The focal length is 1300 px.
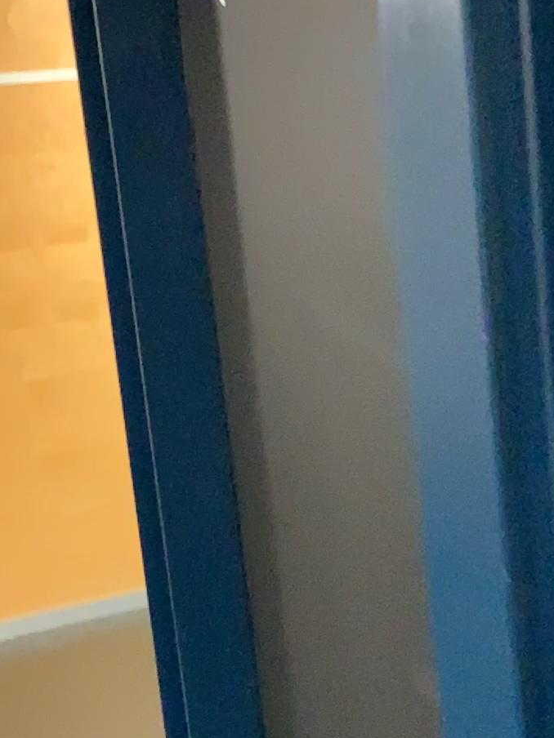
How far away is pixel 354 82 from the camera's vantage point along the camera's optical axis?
1.92m

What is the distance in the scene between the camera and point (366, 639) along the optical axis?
7.06 ft

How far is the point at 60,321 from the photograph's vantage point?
4954 mm

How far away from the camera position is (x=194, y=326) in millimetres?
2564

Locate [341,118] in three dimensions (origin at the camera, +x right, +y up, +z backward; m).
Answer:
(0.10, 0.37, -1.99)

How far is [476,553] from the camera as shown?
1.53 metres

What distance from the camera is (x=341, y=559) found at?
2.18 m

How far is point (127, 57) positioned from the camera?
244 cm

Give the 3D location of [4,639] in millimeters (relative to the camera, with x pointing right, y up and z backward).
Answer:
(-1019, -1013, -4765)

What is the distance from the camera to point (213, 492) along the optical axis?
2.58m

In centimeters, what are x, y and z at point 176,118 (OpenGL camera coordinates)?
(-19, 47, -247)

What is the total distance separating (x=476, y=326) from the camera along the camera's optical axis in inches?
58.4
